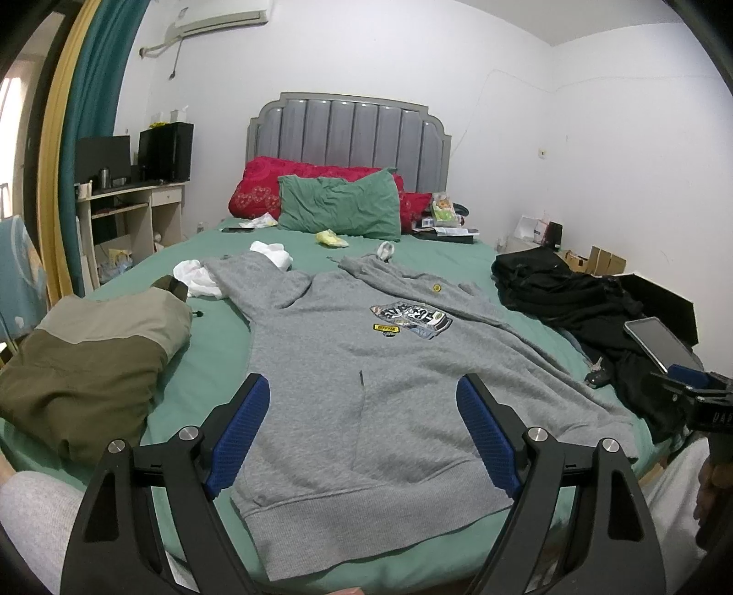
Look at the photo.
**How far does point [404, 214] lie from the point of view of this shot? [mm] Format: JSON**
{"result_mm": 1437}

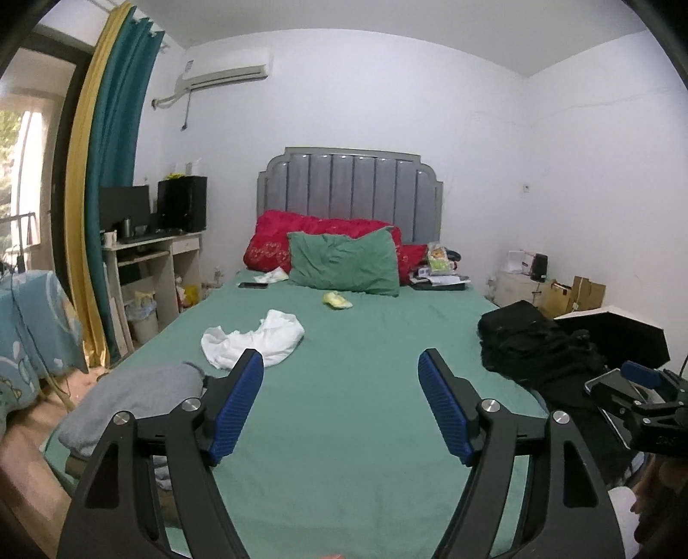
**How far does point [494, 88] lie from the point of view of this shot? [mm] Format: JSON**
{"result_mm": 1777}

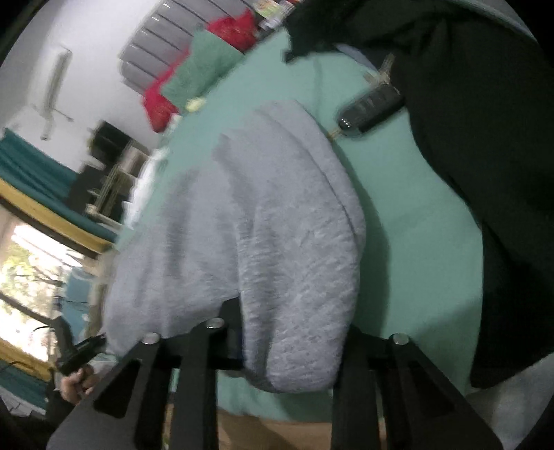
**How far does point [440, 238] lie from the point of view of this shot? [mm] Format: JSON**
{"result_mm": 102}

